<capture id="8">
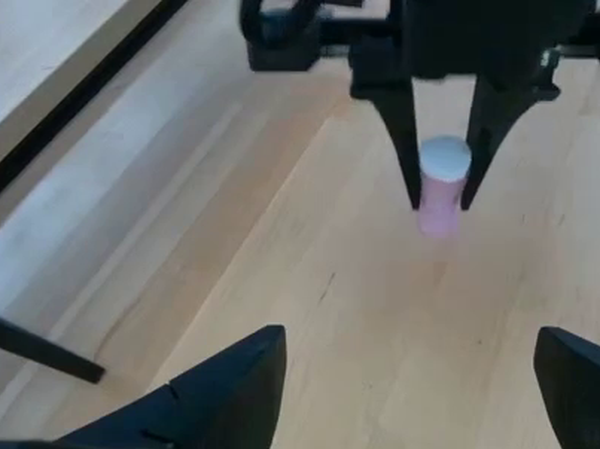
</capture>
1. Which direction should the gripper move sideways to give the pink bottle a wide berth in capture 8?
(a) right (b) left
b
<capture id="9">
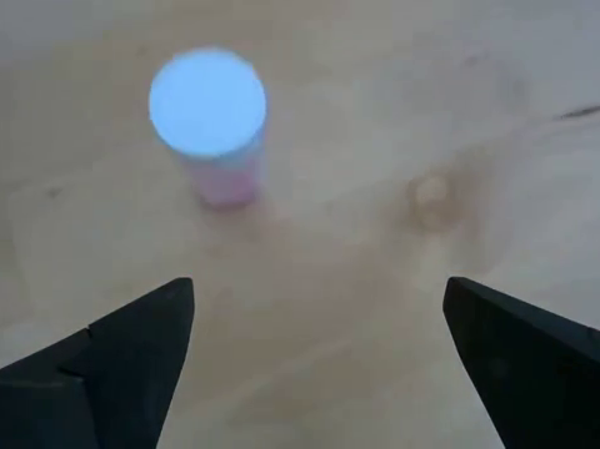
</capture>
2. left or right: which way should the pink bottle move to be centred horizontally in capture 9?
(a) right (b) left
a
